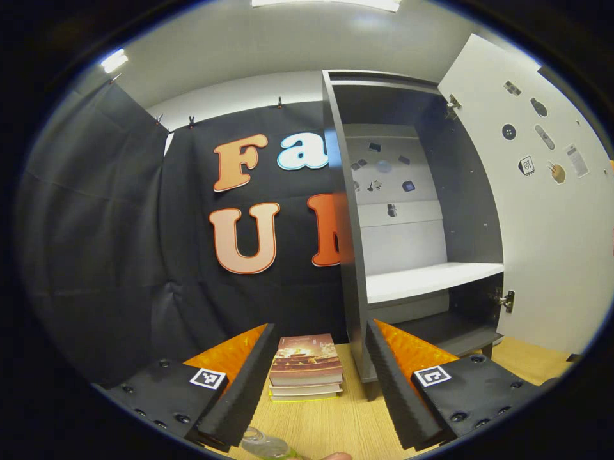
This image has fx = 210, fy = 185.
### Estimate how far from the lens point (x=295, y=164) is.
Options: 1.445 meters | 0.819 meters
0.819 meters

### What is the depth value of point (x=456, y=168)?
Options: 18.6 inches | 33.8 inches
18.6 inches

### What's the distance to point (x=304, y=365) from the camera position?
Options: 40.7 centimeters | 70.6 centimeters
40.7 centimeters

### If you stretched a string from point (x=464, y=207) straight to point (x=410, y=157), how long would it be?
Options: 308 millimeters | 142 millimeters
308 millimeters

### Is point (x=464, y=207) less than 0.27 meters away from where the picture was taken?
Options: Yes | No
No

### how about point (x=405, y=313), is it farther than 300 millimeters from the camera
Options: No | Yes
Yes

